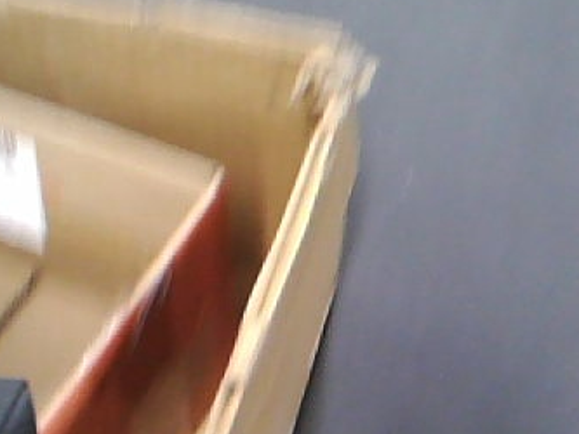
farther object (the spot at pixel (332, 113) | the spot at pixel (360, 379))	the spot at pixel (360, 379)
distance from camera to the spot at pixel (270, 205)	41.1 cm
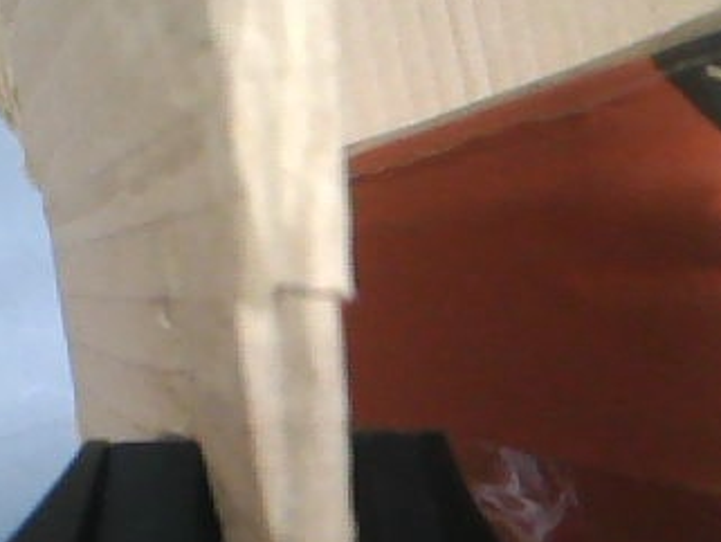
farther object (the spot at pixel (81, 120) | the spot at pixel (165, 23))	the spot at pixel (81, 120)
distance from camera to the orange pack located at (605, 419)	18.4 cm
